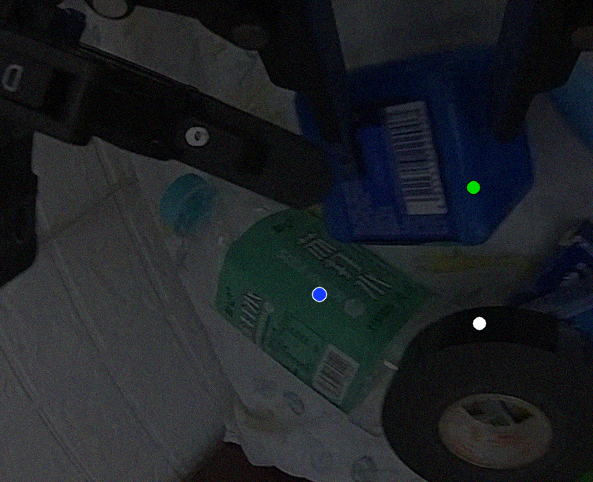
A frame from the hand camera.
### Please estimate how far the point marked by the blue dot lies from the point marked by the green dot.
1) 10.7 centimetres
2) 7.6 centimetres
2)

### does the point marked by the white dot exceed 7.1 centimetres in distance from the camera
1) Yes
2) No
1)

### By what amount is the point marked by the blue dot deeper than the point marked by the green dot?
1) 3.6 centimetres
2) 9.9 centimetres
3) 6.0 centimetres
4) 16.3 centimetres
3)

